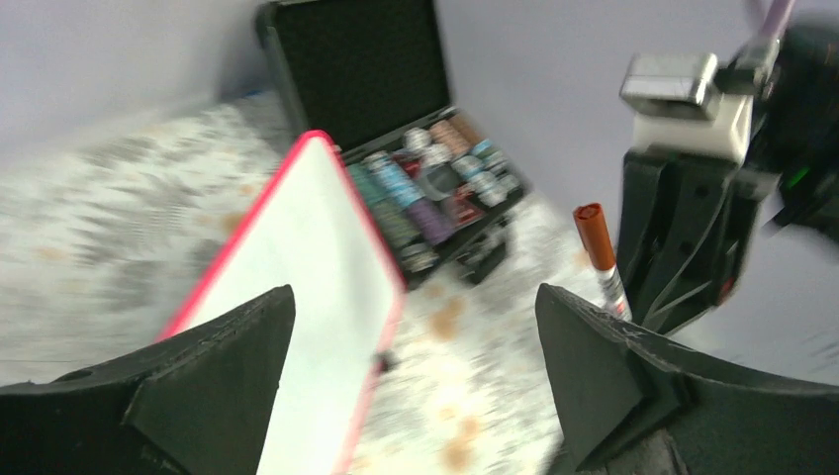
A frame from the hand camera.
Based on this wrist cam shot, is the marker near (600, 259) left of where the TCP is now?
No.
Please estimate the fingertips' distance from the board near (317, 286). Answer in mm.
269mm.
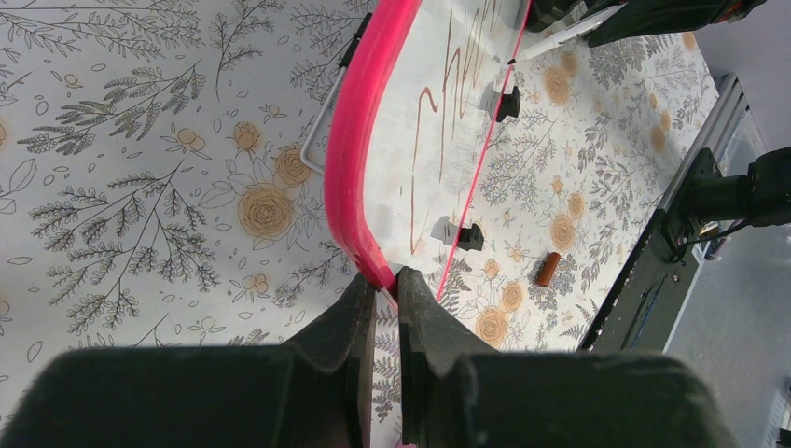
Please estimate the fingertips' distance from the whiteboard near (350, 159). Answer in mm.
72mm.
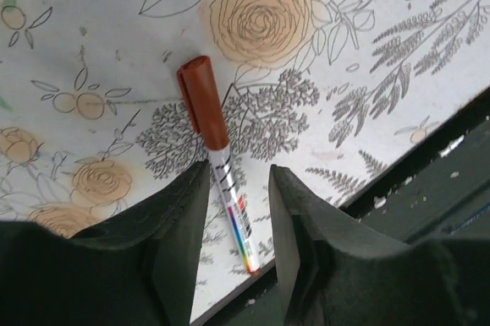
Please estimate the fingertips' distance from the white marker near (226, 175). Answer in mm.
28mm.
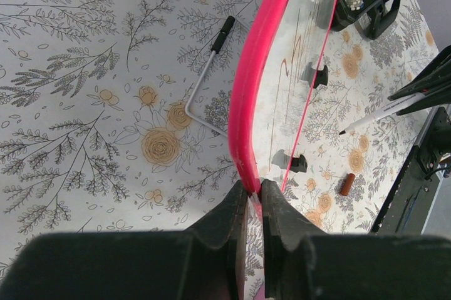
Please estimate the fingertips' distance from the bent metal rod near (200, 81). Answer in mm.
208mm.
